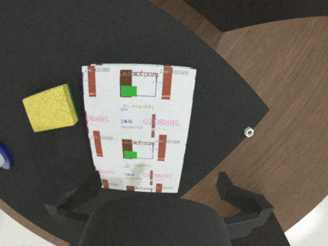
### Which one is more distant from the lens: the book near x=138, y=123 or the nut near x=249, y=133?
The nut.

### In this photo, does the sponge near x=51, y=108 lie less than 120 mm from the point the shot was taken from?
No.

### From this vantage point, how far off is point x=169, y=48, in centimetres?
21.7 cm.

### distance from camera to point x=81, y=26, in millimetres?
195 mm.

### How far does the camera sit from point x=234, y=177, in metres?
1.434 m.

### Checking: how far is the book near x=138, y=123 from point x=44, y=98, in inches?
6.6 in.

